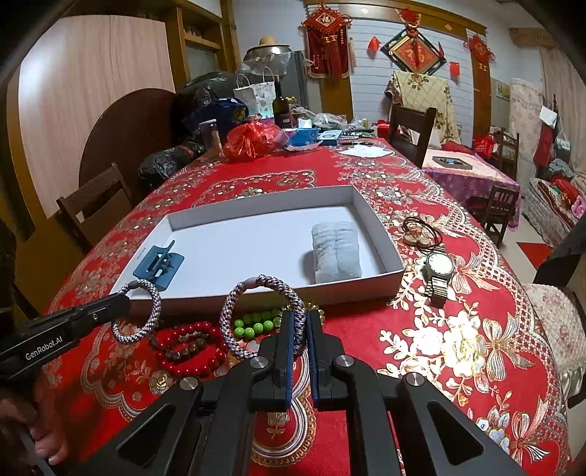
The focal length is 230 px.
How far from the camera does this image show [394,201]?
0.363 metres

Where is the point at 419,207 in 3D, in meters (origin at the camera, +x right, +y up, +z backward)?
(0.213, 0.092, -0.339)

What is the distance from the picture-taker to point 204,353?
186 millimetres

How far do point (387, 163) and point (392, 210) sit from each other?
28.5cm

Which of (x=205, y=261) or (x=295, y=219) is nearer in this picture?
(x=205, y=261)

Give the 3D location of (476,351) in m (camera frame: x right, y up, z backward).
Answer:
(0.163, -0.081, -0.142)

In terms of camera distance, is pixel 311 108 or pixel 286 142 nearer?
pixel 286 142

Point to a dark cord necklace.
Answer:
(421, 229)

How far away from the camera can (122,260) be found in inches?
13.48

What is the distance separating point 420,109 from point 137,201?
2943mm

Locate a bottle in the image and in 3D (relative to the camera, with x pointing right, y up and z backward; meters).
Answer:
(279, 103), at (-0.066, 0.714, -0.840)

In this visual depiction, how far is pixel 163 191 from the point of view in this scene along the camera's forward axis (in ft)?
2.093

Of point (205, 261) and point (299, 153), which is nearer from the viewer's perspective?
point (205, 261)

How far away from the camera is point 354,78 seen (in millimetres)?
1936

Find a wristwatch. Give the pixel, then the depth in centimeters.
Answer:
(438,273), 20.7 centimeters

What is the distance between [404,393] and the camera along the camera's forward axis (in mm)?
61

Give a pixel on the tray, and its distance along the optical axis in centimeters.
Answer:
(374,223), 27.5 centimeters

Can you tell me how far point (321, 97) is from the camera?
215.5 centimetres

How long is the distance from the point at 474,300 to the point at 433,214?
0.186 metres

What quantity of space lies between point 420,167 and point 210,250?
0.698 meters

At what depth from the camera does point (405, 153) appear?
2.335ft

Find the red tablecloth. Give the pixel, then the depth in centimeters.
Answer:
(458, 348), 15.0 centimeters

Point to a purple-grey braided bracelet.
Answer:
(230, 303)
